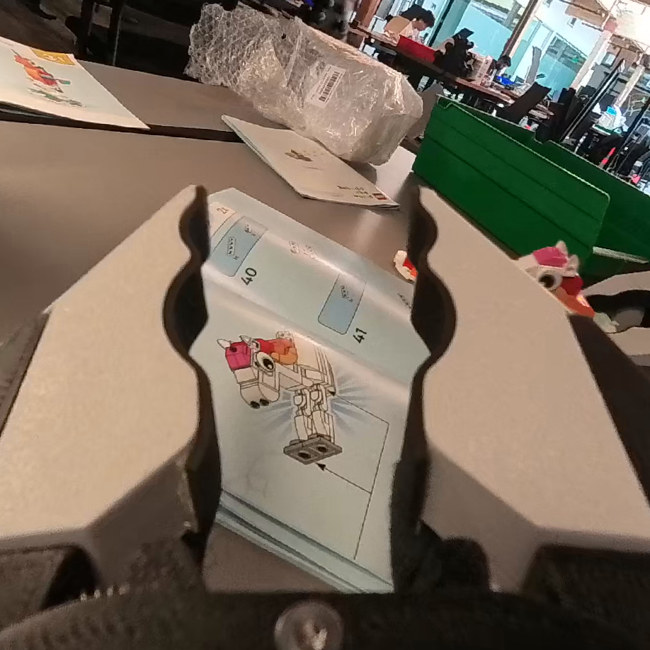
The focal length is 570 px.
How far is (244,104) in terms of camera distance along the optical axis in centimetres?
67.0

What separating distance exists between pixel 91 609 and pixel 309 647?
2.0 cm

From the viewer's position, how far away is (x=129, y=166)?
15.31 inches

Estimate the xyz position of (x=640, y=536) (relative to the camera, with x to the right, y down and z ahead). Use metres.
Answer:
(0.034, 0.022, 0.067)

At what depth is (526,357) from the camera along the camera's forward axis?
8.7 cm

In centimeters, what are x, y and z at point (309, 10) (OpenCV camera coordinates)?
(-10.1, -200.2, 333.1)

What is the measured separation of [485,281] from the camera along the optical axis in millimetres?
101

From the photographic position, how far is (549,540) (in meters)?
0.066

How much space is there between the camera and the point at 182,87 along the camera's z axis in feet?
2.037

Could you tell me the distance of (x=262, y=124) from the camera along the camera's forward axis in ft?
2.060

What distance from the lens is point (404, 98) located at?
0.619 m

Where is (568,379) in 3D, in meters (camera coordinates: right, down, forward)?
(0.035, 0.007, 0.084)

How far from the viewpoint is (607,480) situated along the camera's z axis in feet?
0.235
